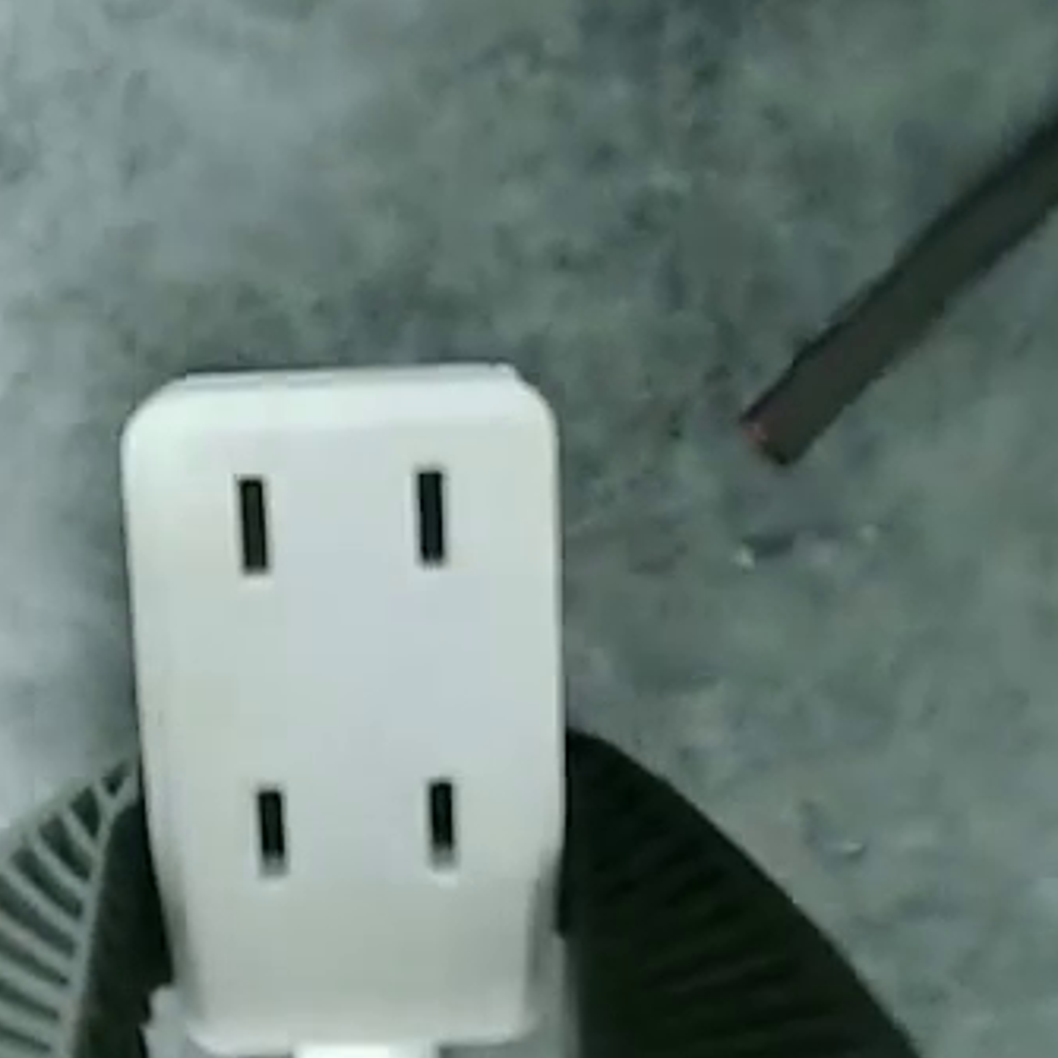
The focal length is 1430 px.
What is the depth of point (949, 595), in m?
0.107
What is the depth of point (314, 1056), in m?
0.103
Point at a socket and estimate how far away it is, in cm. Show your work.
Position in the image: (345, 620)
Edge pixels: (336, 369), (361, 1048)
Span in the image = √((361 - 336)² + (1048 - 369)²) = 679 px
Physical span ≈ 4.8 cm
Depth = focal length × physical span / span in the image = 1430 × 4.8 / 679 = 10.1 cm
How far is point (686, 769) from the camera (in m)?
0.112
